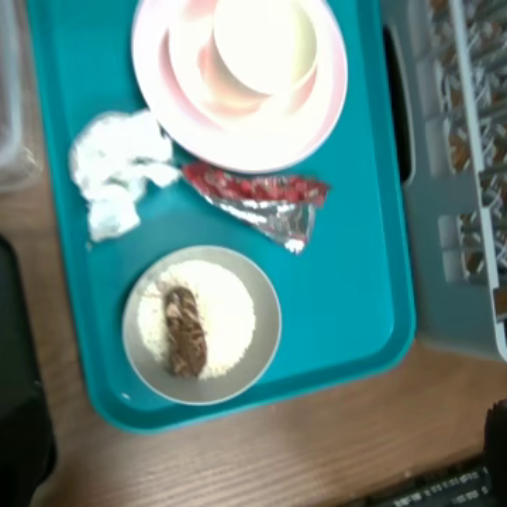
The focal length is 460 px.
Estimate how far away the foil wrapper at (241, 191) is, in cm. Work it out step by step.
Actual span ~ 12.1 cm
Opposite edges: (183, 169), (314, 220)
Apparent span = sqrt((314 - 183)**2 + (220 - 169)**2) = 141 px
Distance from the camera = focal length * actual span / apparent span = 460 * 12.1 / 141 = 39.5 cm
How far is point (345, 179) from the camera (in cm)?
43.4
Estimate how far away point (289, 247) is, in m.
0.407
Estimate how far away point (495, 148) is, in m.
0.475
